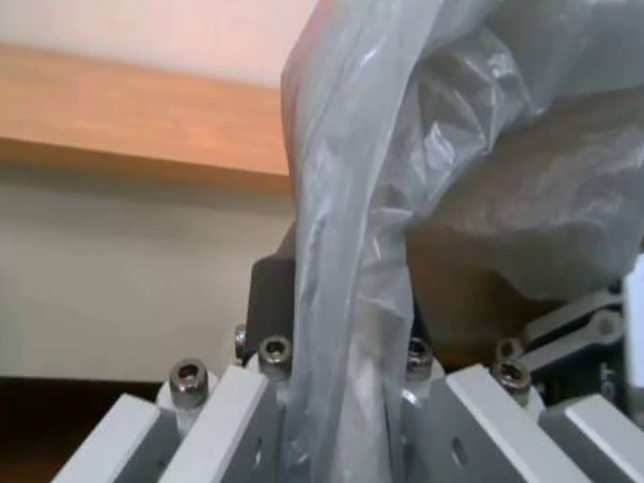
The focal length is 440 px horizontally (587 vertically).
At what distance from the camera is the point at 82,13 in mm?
544

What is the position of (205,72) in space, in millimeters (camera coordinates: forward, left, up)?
(607, 168, 183)

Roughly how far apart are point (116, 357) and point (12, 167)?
5.39 inches

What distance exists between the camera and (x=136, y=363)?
35.0 centimetres

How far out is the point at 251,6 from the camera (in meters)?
0.60

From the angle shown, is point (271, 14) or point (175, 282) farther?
point (271, 14)

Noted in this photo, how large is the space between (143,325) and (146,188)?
0.09 m

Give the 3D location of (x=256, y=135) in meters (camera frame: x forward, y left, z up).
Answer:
(0.399, 0.062, 0.075)

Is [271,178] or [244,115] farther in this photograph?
[244,115]

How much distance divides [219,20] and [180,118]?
240 mm

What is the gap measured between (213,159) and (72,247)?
0.386 feet

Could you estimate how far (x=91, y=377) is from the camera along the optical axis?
34.3 centimetres

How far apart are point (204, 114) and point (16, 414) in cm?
43.6

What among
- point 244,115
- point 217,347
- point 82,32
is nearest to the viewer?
point 217,347

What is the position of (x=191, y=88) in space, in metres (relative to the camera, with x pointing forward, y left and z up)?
(0.523, 0.163, 0.143)

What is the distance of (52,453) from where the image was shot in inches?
20.88

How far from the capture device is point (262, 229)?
34.0cm

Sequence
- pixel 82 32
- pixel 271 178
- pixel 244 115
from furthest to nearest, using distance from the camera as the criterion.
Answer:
pixel 82 32
pixel 244 115
pixel 271 178

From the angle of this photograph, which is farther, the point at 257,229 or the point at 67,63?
the point at 67,63

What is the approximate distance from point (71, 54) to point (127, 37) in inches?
3.03

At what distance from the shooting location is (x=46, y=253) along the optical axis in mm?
303

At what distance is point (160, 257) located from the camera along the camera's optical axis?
0.33m

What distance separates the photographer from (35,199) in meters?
0.29
